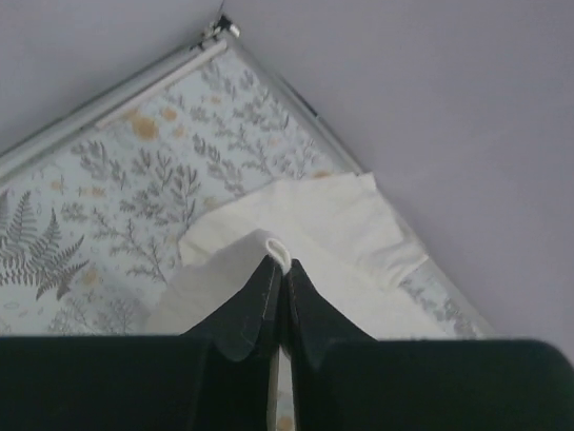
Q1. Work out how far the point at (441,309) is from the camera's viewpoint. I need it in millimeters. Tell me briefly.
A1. The point at (441,309) lies at roughly 639 millimeters from the camera.

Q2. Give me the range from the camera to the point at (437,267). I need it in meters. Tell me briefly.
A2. The point at (437,267) lies at roughly 0.677 meters from the camera.

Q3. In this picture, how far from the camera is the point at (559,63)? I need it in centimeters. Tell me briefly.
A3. The camera is separated from the point at (559,63) by 39.8 centimeters.

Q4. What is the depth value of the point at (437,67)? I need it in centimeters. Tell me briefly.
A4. Along the camera's viewing axis, the point at (437,67) is 47.6 centimeters out.

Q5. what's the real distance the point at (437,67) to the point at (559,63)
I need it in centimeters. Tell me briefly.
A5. Taking depth into account, the point at (437,67) and the point at (559,63) are 12.2 centimeters apart.

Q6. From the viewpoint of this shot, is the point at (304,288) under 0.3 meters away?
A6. Yes

